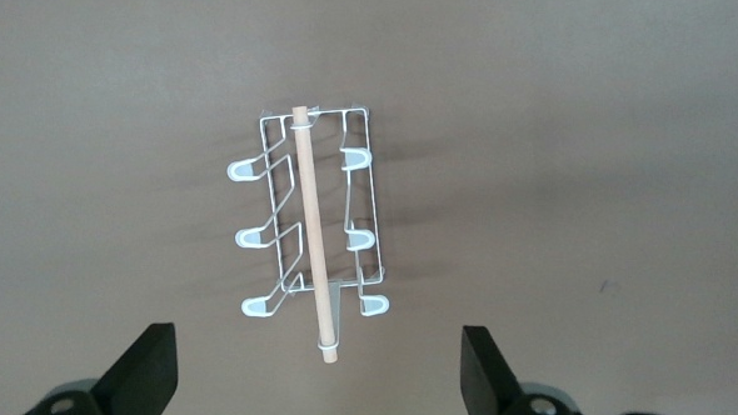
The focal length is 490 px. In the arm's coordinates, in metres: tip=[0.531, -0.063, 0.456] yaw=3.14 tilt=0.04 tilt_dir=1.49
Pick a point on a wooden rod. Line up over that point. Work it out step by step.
Wooden rod: pixel (302, 128)
Where the gripper would land: (342, 174)
Gap right in the picture ~ -0.031 m
Gap up in the picture ~ 0.067 m
Picture right, in the arm's axes = (cos(yaw), sin(yaw)) = (cos(3.14), sin(3.14)) = (-1.000, 0.002)
Picture up, in the arm's axes = (-sin(yaw), cos(yaw)) = (-0.002, -1.000)
Move = gap right * picture right + gap up * picture up = -0.031 * (-1.000, 0.002) + 0.067 * (-0.002, -1.000) = (0.031, -0.067) m
Goal = tip + move = (0.531, -0.063) + (0.031, -0.067) = (0.562, -0.130) m
Length of the move = sqrt(0.031**2 + (-0.067)**2) = 0.074 m
Lined up to begin with (within 0.02 m)? 0.074 >= 0.02, so no
